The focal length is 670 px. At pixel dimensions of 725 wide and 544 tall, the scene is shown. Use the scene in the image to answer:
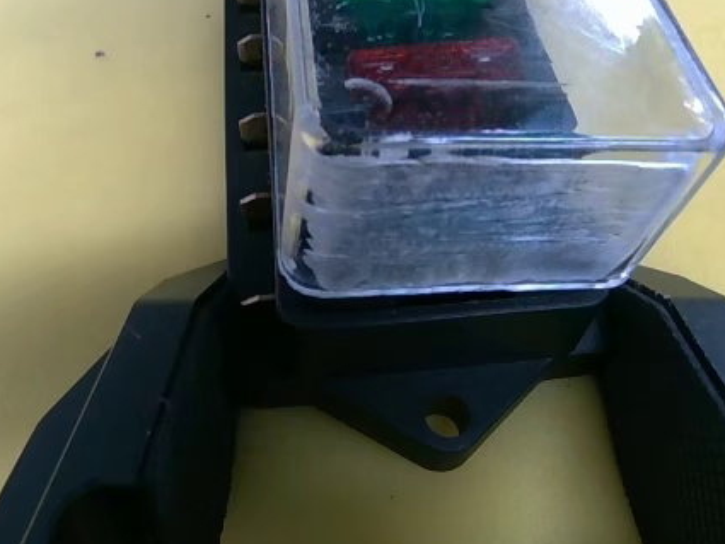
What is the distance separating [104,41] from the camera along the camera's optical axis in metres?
0.13

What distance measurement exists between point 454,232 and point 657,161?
0.81 inches

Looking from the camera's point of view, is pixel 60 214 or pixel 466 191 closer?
pixel 466 191

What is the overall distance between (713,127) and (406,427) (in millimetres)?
46

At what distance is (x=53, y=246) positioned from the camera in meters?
0.11

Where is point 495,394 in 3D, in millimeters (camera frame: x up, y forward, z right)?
(-15, 82, 16)

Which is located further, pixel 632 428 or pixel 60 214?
pixel 60 214

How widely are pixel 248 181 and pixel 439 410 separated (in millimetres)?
39

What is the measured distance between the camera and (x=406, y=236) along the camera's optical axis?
0.07 m

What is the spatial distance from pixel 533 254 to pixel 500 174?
0.01 metres

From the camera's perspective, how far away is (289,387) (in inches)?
3.28

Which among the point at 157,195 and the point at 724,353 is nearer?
the point at 724,353

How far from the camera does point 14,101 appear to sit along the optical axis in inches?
4.86

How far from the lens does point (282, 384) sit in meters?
0.08

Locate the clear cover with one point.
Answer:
(488, 38)

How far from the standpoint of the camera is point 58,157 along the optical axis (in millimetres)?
116

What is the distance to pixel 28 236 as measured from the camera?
107 mm

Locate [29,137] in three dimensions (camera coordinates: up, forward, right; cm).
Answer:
(2.5, 11.9, -6.1)
